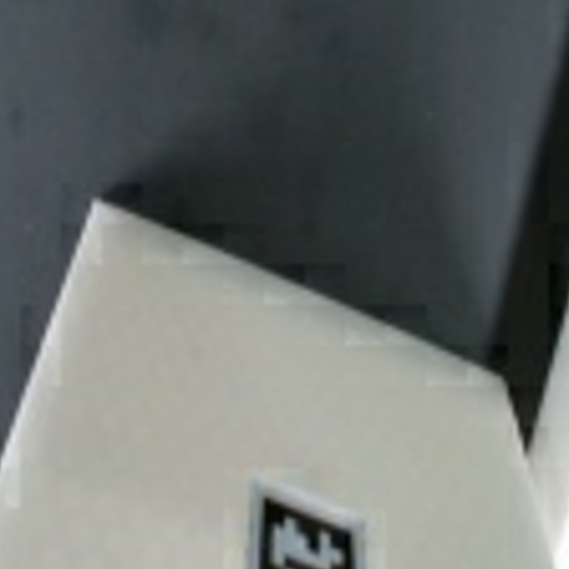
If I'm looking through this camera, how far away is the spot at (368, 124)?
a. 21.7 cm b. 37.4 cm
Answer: a. 21.7 cm
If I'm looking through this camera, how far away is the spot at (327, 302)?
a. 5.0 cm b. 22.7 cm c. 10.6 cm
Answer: b. 22.7 cm
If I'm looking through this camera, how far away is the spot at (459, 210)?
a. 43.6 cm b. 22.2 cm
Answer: b. 22.2 cm
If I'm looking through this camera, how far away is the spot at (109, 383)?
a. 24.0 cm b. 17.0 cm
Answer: b. 17.0 cm
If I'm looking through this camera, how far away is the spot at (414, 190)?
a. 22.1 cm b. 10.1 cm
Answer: a. 22.1 cm
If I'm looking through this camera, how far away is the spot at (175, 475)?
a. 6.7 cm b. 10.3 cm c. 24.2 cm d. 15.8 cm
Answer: d. 15.8 cm
